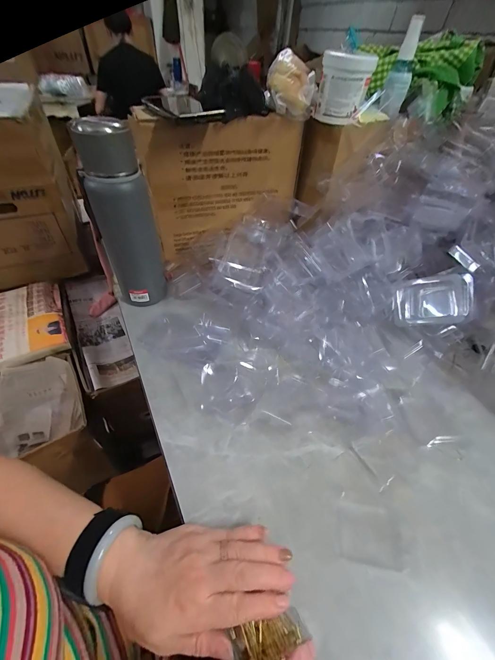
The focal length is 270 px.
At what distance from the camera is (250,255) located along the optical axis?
1.721 feet

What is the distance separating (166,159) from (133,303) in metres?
0.257

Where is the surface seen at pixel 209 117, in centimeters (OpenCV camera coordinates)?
(-5.4, -30.8, 39.3)

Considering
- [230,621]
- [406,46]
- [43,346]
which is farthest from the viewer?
[43,346]

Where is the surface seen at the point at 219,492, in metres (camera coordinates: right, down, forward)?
(-0.032, 0.187, 0.314)

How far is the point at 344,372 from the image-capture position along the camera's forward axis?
0.408m

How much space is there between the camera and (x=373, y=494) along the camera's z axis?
32.2 centimetres

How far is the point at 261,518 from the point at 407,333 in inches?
14.68

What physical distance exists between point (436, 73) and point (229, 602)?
0.782 m

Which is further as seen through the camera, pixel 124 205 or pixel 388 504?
pixel 124 205

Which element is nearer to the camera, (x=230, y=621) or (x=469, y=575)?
(x=230, y=621)

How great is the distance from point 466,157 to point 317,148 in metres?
0.245

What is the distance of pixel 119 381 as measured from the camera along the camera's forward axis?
81.2 centimetres

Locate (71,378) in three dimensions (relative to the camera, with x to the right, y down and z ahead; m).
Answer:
(-0.600, 0.165, 0.926)

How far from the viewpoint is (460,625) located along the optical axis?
251mm

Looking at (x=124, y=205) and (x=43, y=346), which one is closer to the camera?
(x=124, y=205)

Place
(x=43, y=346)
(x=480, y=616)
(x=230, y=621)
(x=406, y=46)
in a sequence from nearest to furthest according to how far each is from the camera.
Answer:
(x=230, y=621)
(x=480, y=616)
(x=406, y=46)
(x=43, y=346)

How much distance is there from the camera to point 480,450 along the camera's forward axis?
0.362 meters

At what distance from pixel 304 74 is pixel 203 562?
0.637 m

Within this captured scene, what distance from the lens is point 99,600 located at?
24.1 centimetres

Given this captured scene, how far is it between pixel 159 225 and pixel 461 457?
0.595m

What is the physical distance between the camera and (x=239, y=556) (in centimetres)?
24.7

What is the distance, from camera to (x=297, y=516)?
29.6cm
